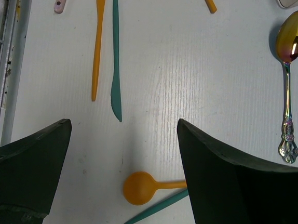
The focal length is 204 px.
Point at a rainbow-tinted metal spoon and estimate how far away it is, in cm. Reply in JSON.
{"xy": [288, 42], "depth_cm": 27.4}
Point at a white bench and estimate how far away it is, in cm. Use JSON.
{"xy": [173, 78], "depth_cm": 28.7}
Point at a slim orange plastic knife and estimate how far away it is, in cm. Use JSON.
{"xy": [99, 37], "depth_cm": 29.3}
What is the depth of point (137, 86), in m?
0.29
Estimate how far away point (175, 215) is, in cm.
26.7
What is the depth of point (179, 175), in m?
0.27
